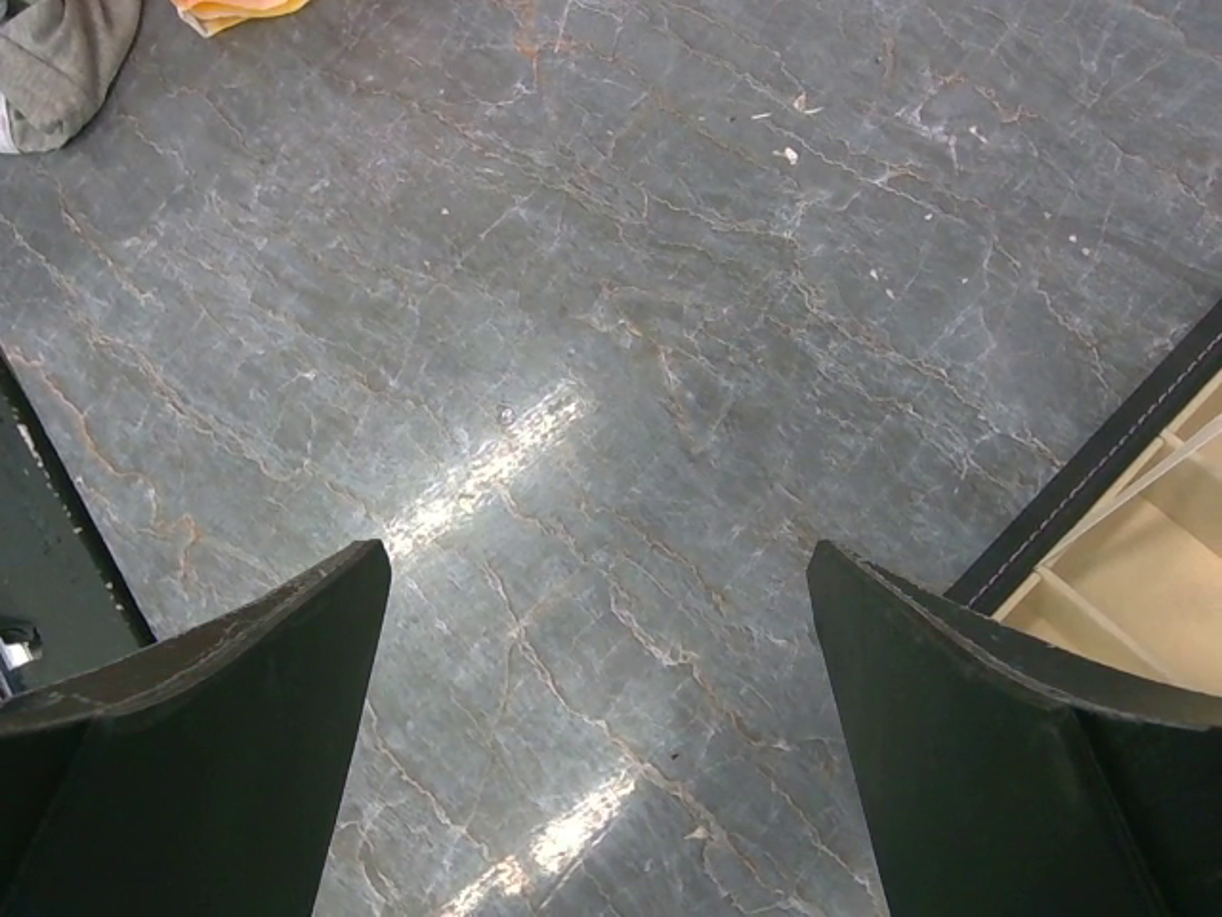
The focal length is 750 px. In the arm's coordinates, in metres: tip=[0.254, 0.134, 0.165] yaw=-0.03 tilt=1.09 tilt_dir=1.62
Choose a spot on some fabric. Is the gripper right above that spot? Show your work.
Fabric: pixel (62, 46)
Spot straight below the gripper: (658, 595)
Offset right in the picture ≈ -0.287 m
Offset up in the picture ≈ 0.269 m
Picture right, in the arm's axes = (cos(yaw), sin(yaw)) = (cos(-0.03), sin(-0.03)) = (1.000, -0.030)
Picture up, in the arm's axes = (-sin(yaw), cos(yaw)) = (0.030, 1.000)
Move = offset right · picture right + offset up · picture up = -0.287 · (1.000, -0.030) + 0.269 · (0.030, 1.000) = (-0.279, 0.278) m
Goal = tip + move = (0.254, 0.134) + (-0.279, 0.278) = (-0.025, 0.412) m
Distance to move = √((-0.279)² + 0.278²) = 0.394 m
Lined up (within 0.02 m)? 0.394 ≥ 0.02, so no
